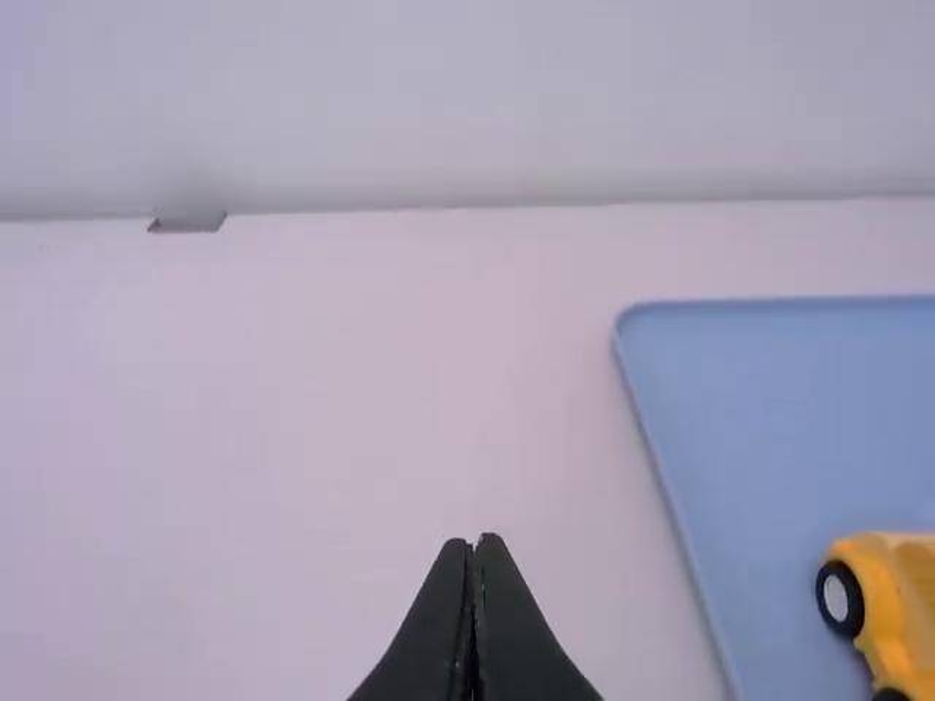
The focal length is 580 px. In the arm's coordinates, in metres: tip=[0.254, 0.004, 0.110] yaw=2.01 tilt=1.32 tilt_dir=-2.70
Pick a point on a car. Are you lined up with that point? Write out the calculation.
Car: pixel (874, 583)
Where the gripper would land, going straight down: below the picture
Error right in the picture: about 0.148 m
Error up in the picture: about 0.059 m
Picture right, in the arm's axes = (cos(yaw), sin(yaw)) = (cos(2.01), sin(2.01)) = (-0.425, 0.905)
Picture up, in the arm's axes = (-sin(yaw), cos(yaw)) = (-0.905, -0.425)
Move = error right * picture right + error up * picture up = 0.148 * (-0.425, 0.905) + 0.059 * (-0.905, -0.425) = (-0.116, 0.109) m
Goal = tip + move = (0.254, 0.004) + (-0.116, 0.109) = (0.138, 0.113) m
Length of the move = sqrt((-0.116)^2 + 0.109^2) = 0.159 m
Lined up (within 0.02 m)? 0.159 >= 0.02, so no
